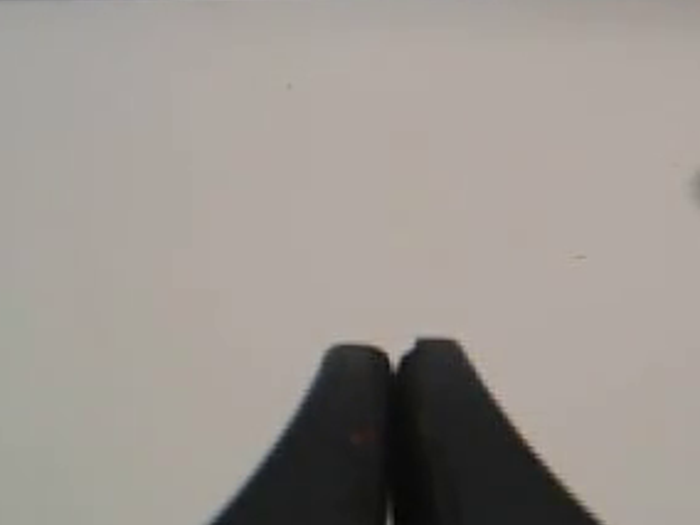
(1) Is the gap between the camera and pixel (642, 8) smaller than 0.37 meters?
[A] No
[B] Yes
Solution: [A]
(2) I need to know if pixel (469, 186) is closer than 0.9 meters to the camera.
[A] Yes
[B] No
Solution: [A]
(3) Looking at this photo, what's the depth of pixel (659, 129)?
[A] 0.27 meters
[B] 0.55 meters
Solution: [B]
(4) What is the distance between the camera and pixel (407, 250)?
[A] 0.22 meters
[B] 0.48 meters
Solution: [B]
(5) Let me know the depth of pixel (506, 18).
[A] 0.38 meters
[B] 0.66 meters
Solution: [B]
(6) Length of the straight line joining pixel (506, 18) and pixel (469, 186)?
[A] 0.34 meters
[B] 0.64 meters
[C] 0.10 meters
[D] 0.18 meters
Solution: [D]
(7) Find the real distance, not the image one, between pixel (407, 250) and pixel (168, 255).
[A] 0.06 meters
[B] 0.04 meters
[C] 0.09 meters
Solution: [C]
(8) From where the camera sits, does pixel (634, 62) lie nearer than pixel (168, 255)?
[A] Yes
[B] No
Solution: [B]
